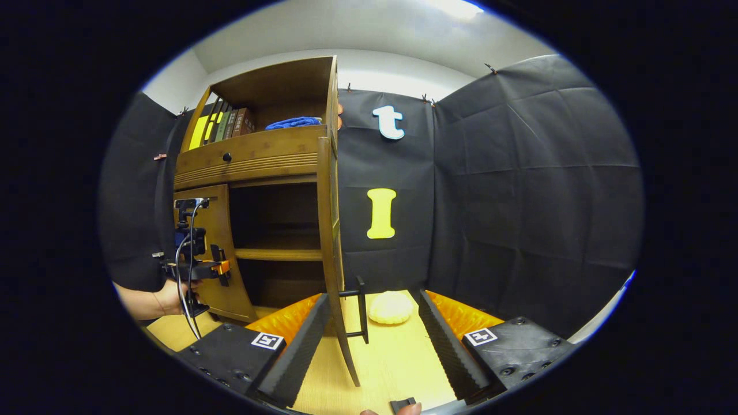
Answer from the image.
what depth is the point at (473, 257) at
80.6 centimetres.
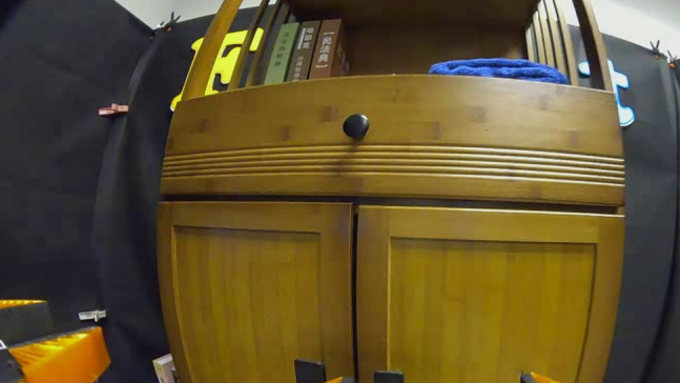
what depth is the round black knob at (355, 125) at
32.8 centimetres.
